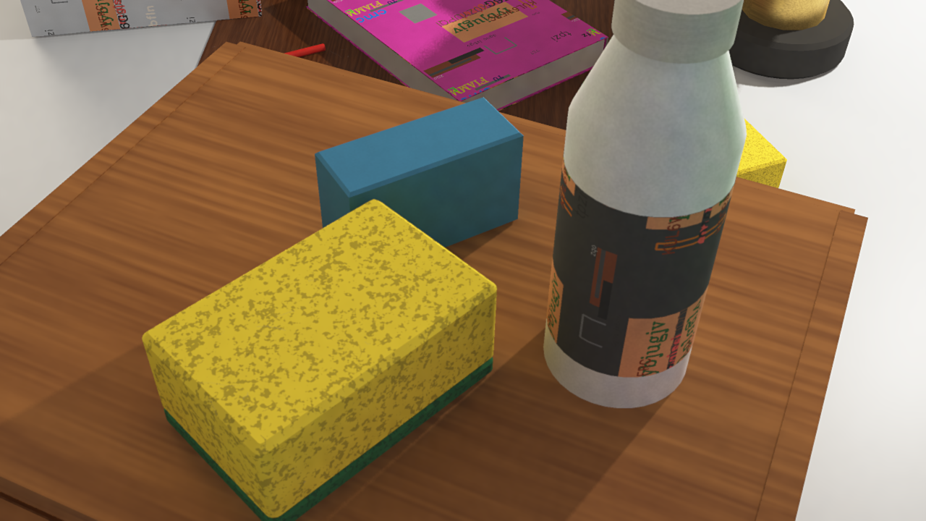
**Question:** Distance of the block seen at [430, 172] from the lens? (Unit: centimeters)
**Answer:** 33.7

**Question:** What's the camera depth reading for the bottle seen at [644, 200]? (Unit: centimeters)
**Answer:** 25.7

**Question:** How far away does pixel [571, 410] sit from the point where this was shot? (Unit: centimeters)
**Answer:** 31.4

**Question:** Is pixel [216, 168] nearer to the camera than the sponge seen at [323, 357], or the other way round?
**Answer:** sponge seen at [323, 357]

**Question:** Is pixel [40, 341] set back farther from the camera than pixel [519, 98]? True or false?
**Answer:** false

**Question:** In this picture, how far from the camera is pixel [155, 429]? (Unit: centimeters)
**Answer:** 30.6

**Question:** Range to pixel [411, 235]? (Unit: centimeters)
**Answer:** 31.2

